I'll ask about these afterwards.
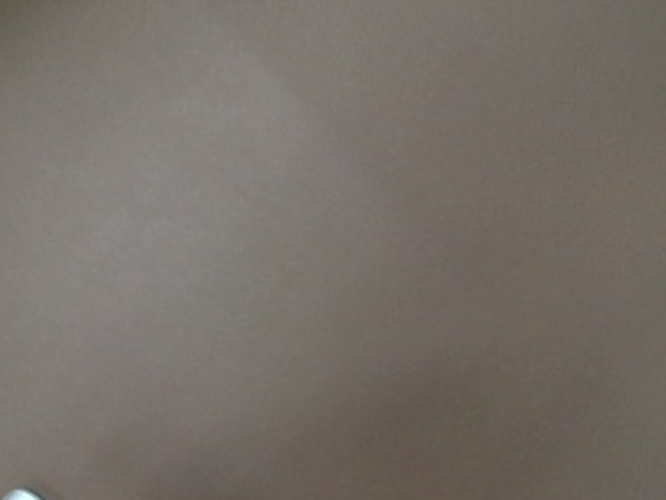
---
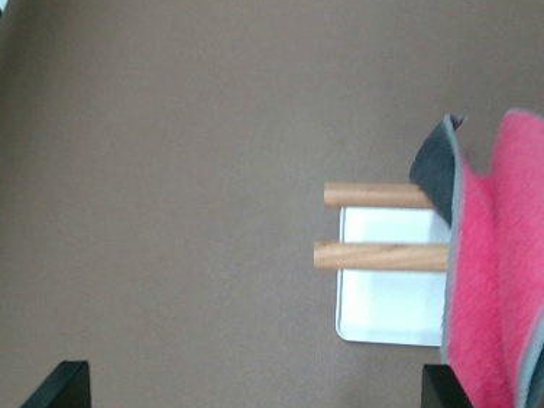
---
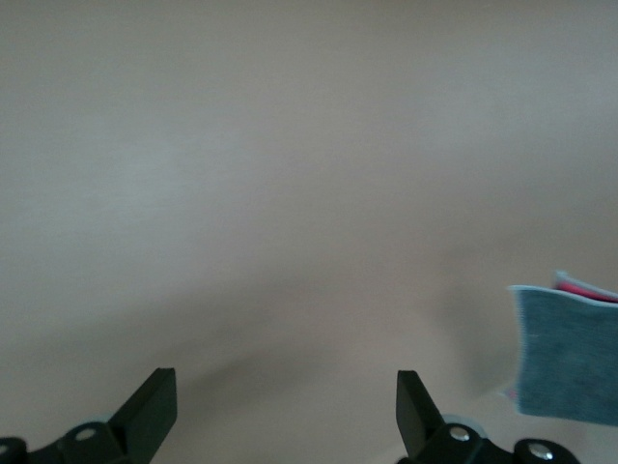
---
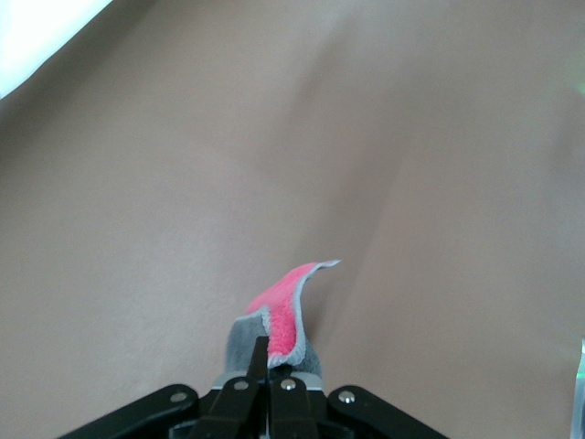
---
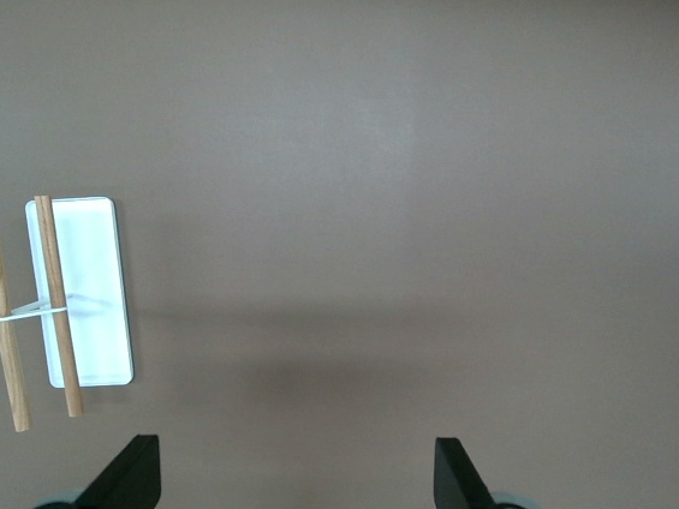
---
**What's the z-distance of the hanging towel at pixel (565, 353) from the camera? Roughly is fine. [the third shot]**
34 centimetres

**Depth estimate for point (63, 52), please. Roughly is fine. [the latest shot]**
54 centimetres

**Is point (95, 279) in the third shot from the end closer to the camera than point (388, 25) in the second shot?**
yes

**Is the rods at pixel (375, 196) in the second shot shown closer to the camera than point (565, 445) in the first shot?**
yes

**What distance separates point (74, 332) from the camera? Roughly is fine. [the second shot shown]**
44 centimetres

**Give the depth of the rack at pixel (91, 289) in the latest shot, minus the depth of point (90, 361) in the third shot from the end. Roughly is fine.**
21 centimetres

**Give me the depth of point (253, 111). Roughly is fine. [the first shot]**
61 centimetres

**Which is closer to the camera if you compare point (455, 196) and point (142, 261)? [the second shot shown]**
point (455, 196)

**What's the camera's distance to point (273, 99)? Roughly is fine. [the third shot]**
42 centimetres

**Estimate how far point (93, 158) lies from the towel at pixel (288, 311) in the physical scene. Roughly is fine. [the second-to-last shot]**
45 centimetres

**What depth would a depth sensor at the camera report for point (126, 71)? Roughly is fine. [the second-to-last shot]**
54 centimetres

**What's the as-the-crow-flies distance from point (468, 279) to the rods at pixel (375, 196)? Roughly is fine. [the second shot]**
8 centimetres

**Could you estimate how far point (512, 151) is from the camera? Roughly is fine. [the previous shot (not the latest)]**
64 centimetres

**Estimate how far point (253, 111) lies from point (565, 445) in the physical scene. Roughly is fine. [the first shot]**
37 centimetres

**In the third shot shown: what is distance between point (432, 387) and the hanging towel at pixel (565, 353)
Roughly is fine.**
20 centimetres

